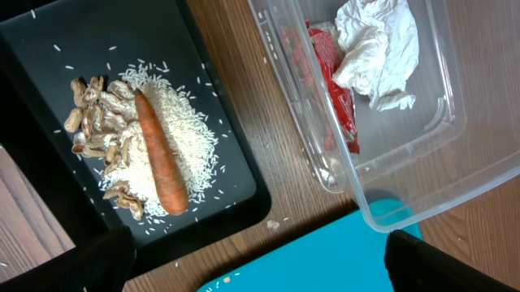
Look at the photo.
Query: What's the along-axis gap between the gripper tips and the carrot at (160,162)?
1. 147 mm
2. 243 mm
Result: 1
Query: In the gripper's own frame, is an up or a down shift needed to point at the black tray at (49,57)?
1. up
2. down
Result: 1
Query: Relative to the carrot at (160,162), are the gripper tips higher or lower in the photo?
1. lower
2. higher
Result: 1
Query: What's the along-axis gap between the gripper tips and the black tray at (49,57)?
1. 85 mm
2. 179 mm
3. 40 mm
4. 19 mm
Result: 2
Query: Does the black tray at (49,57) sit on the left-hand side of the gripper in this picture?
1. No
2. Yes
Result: 2
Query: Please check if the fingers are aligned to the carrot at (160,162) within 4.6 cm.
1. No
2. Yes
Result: 1
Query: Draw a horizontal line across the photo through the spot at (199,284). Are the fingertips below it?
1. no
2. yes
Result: 1
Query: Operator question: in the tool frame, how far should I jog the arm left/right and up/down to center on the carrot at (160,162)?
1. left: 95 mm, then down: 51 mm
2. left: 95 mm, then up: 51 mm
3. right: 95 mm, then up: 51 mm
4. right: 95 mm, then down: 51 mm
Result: 1
